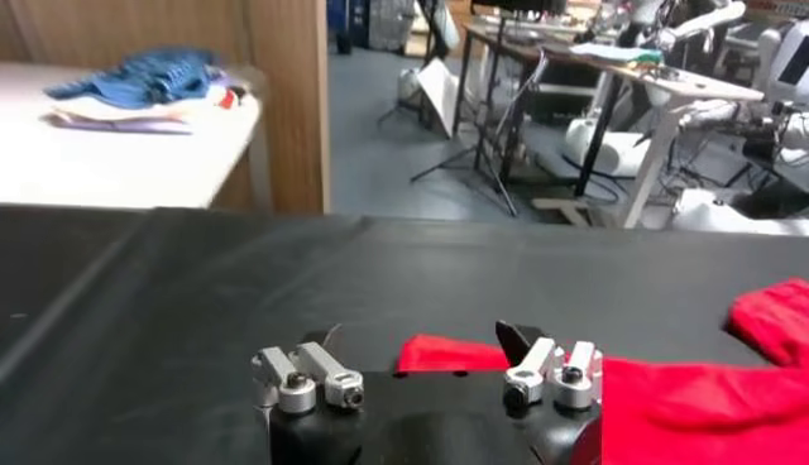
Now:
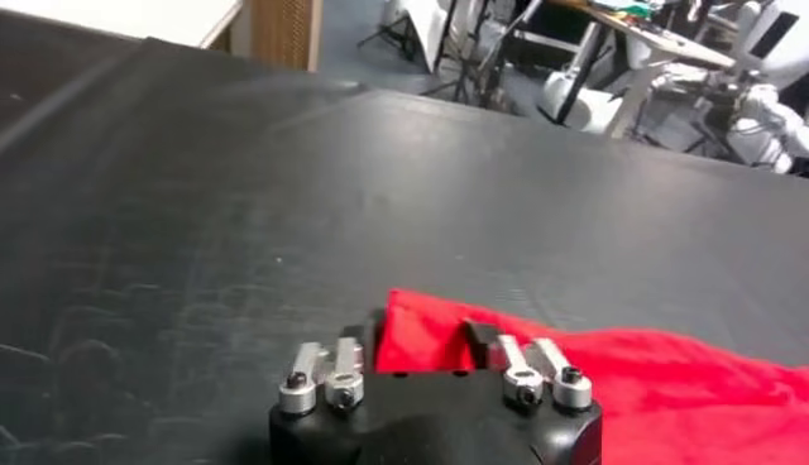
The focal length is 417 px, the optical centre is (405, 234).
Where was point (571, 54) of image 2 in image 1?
[589, 98]
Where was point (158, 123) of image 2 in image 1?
[154, 318]
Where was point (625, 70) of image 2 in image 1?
[647, 108]
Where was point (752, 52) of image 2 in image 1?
[782, 79]
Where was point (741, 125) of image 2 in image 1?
[786, 156]
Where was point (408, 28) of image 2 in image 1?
[424, 100]
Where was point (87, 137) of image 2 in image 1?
[81, 352]
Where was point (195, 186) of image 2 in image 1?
[183, 401]
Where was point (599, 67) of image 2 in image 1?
[620, 108]
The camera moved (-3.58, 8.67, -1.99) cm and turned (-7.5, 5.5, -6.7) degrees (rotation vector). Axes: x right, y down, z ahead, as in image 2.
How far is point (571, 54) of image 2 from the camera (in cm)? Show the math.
Same point in image 1: (589, 98)
Lens distortion: small
Without the rotation = (589, 98) rotated by (7.5, -5.5, 6.7) degrees = (568, 62)
Parallax in y = 62 - 54 = 8 px, too small to triangulate
Estimated depth: about 360.5 cm
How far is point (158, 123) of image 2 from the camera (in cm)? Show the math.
Same point in image 1: (154, 318)
Lens distortion: small
Without the rotation = (154, 318) rotated by (7.5, -5.5, 6.7) degrees = (94, 232)
Parallax in y = 232 - 123 = 109 px
Pixels from centre = 232 - 234 = -2 px
Depth = (focal length * move down - pixels from centre * move ahead) / parallax = (417 * 8.67 - (-2) * (-1.99)) / 109 = (3615.39 - 3.98) / 109 = 3611.41 / 109 = 33.1 cm
